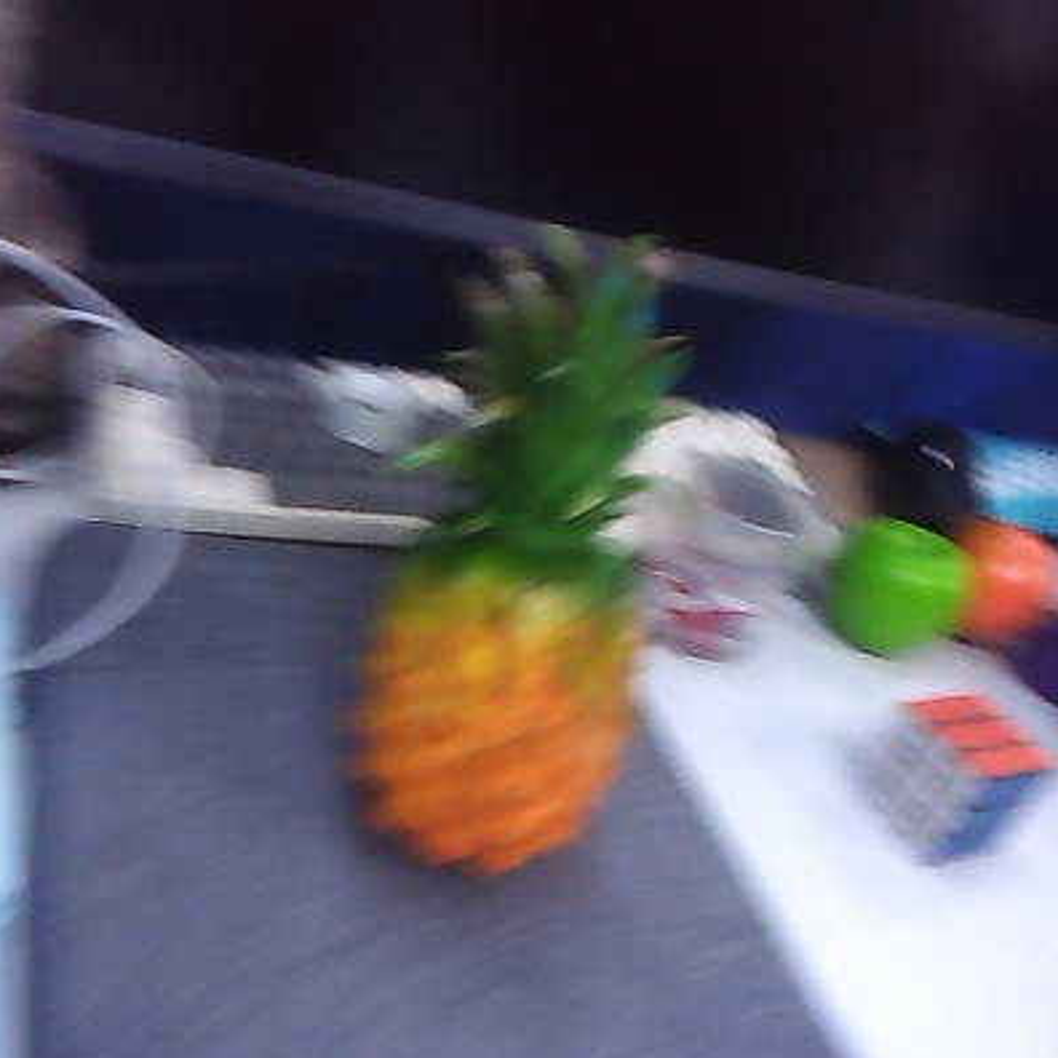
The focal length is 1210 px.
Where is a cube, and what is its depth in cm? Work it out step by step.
Position in the image: (952, 773)
Opposite edges: (899, 833), (1000, 712)
Size in the image = sqrt((1000 - 899)^2 + (833 - 712)^2) = 158 px
True size ≈ 7.8 cm
Distance from the camera = focal length * true size / size in the image = 1210 * 7.8 / 158 = 59.7 cm
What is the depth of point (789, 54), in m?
0.596
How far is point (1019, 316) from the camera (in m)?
0.755
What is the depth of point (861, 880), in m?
0.559
